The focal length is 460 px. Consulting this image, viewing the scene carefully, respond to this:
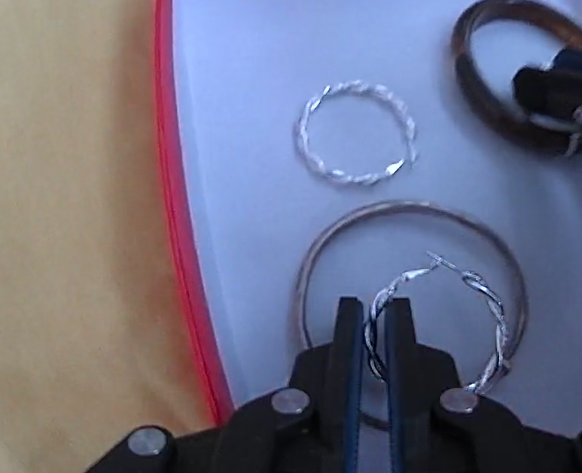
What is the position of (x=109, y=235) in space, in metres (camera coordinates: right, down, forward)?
(-0.058, 0.001, 0.139)

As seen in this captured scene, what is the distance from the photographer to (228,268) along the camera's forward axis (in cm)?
13.6

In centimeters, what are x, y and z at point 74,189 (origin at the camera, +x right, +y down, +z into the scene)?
(-7.4, -1.4, 14.4)

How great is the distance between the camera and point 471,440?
0.067 meters

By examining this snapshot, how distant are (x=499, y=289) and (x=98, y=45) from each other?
6.71 inches

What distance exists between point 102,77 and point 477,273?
148 mm

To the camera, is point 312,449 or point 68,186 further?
point 68,186

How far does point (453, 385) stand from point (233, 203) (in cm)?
8.6

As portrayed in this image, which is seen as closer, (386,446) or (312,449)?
(312,449)

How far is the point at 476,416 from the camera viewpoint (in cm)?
7.2

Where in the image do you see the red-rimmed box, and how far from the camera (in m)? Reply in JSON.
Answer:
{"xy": [171, 105], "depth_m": 0.124}

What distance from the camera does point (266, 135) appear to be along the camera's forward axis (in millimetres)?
149

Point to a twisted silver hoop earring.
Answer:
[487,331]

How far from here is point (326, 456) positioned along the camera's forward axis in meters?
0.072

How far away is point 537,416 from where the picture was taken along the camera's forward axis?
0.392ft

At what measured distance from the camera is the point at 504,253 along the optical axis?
0.438 ft

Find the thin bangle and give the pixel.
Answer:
[415, 207]

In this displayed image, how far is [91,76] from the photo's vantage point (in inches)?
6.16

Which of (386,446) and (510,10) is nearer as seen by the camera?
(386,446)

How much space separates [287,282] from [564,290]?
8.9 cm
